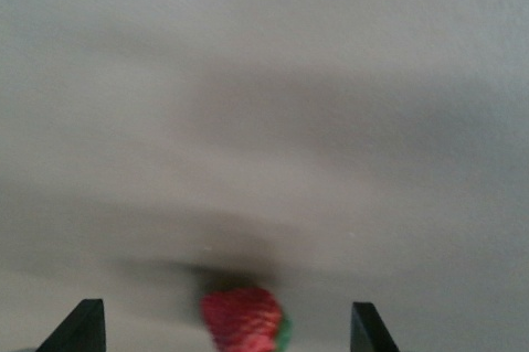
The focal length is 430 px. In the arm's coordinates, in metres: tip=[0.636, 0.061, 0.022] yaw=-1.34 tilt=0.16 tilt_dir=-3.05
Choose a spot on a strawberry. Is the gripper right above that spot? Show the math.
Strawberry: at (249, 324)
Spot straight below the gripper: (235, 283)
Error right in the image ≈ 0.006 m
Error up in the image ≈ -0.009 m
Image right, in the arm's axes = (cos(yaw), sin(yaw)) = (cos(-1.34), sin(-1.34)) = (0.229, -0.973)
Image up, in the arm's axes = (-sin(yaw), cos(yaw)) = (0.973, 0.229)
Move = error right · image right + error up · image up = 0.006 · (0.229, -0.973) + (-0.009) · (0.973, 0.229) = (-0.007, -0.008) m
New position = tip + move = (0.636, 0.061) + (-0.007, -0.008) = (0.629, 0.053) m
Length of the move = √((-0.007)² + (-0.008)²) = 0.011 m
Lined up (within 0.02 m)? 0.011 < 0.02, so yes
